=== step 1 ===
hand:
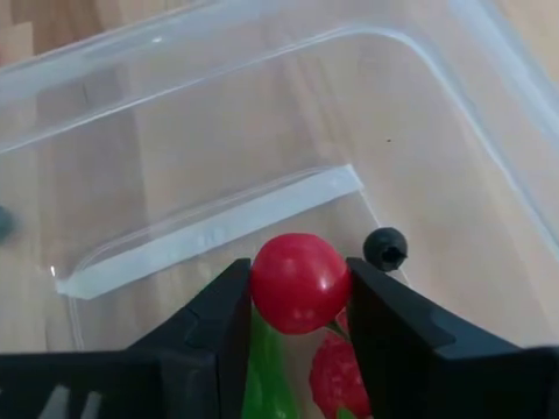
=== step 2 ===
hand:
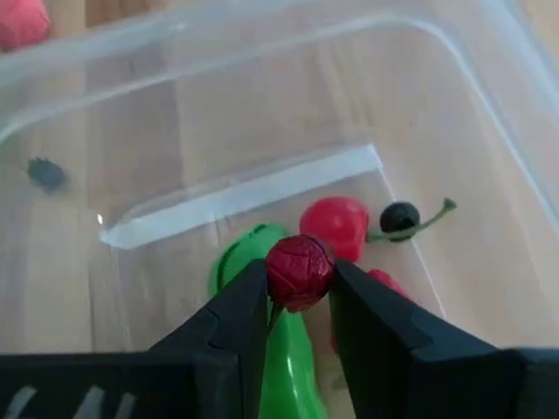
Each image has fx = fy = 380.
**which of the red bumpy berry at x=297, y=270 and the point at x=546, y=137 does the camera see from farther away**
the point at x=546, y=137

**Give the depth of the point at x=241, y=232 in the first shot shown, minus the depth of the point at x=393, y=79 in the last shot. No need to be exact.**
-30 mm

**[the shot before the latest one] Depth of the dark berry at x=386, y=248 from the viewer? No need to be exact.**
roughly 133 mm

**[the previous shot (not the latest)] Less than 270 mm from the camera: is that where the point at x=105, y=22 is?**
yes

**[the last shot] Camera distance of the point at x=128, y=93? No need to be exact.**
roughly 124 mm

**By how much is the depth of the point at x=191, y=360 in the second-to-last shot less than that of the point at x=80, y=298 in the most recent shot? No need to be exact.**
100 mm

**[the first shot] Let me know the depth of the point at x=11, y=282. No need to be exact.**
roughly 143 mm

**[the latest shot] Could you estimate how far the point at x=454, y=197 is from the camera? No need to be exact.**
roughly 163 mm

